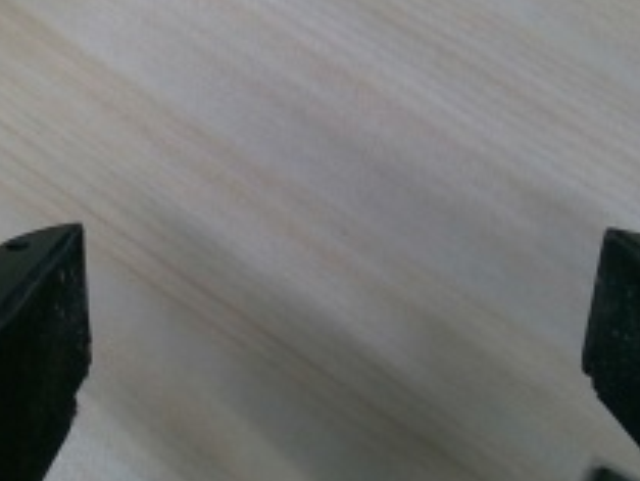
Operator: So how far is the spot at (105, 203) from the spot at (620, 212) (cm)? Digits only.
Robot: 10.3
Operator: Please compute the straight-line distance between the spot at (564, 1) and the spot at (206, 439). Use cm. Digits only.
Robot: 11.6
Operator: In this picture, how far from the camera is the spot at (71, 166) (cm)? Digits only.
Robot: 13.3
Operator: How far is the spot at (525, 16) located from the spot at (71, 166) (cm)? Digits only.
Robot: 10.0
